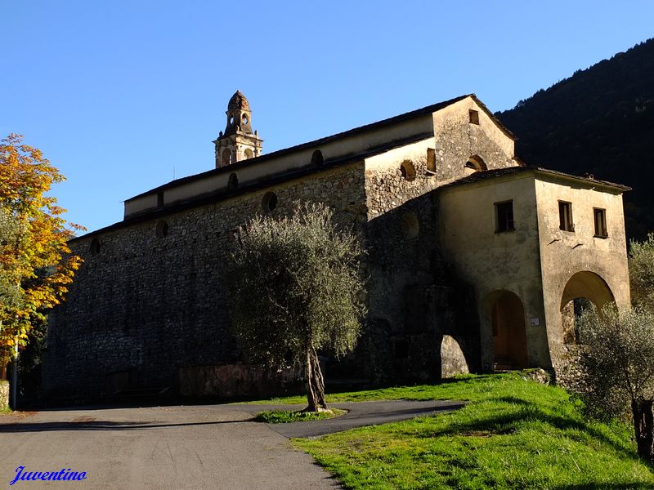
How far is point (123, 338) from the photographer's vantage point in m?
33.5

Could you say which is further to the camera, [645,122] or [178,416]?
[645,122]

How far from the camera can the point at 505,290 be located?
2466 centimetres

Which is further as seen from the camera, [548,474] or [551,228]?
[551,228]

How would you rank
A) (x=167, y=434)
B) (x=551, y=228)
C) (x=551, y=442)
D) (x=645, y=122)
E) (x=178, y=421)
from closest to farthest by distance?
(x=551, y=442)
(x=167, y=434)
(x=178, y=421)
(x=551, y=228)
(x=645, y=122)

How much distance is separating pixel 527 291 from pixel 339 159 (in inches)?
377

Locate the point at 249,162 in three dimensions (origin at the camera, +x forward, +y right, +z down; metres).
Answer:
(32.72, -3.54, -3.80)

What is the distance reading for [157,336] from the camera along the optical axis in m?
31.8

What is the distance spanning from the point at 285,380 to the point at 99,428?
22.4ft

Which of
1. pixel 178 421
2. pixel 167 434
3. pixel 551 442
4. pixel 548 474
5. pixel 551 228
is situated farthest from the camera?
pixel 551 228

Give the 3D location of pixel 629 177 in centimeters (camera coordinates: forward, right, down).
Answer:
(5153, 2183, -486)

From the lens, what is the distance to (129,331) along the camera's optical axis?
33219mm

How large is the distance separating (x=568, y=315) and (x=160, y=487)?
23123 millimetres

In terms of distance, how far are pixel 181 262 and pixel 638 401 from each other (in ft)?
67.8

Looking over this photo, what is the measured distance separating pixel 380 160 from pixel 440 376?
7.81 m

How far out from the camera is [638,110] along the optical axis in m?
56.8

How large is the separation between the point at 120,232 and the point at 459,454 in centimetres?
2746

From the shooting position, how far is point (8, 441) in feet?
45.2

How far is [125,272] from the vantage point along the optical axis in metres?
34.2

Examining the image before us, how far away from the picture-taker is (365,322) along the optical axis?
76.9 feet

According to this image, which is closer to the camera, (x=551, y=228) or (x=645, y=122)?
(x=551, y=228)

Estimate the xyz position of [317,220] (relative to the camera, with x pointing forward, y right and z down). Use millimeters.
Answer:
(18703, -246, -631)

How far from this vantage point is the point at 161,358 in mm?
31375
